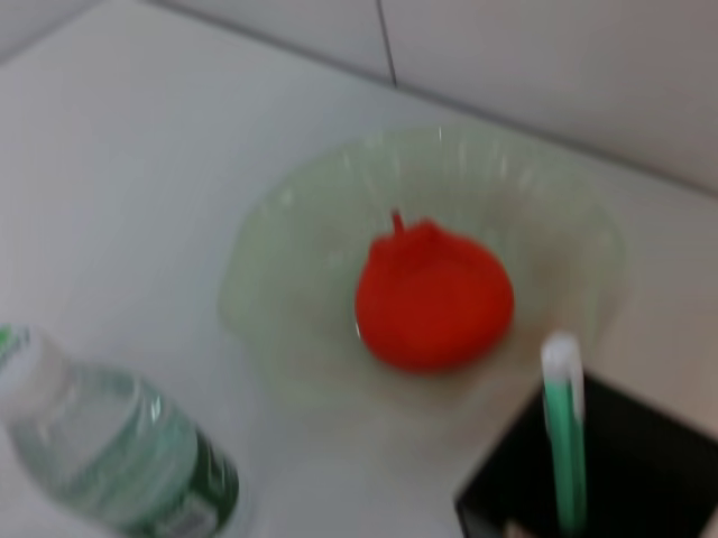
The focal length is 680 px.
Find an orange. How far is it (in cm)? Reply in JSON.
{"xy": [434, 298], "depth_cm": 33.9}
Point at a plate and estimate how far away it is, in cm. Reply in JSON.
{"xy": [281, 257], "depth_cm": 41.6}
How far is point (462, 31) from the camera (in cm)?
49.4
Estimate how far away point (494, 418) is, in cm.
35.6
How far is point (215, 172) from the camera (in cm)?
51.5
